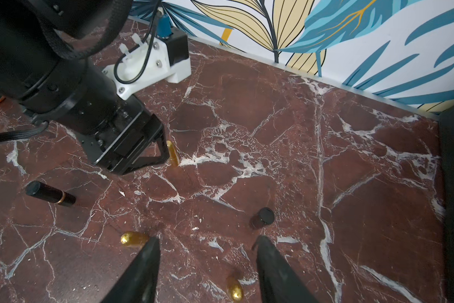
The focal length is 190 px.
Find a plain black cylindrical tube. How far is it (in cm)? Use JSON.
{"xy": [37, 189], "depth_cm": 26.4}
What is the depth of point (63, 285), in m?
0.28
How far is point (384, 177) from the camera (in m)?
0.34
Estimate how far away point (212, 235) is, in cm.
30.3
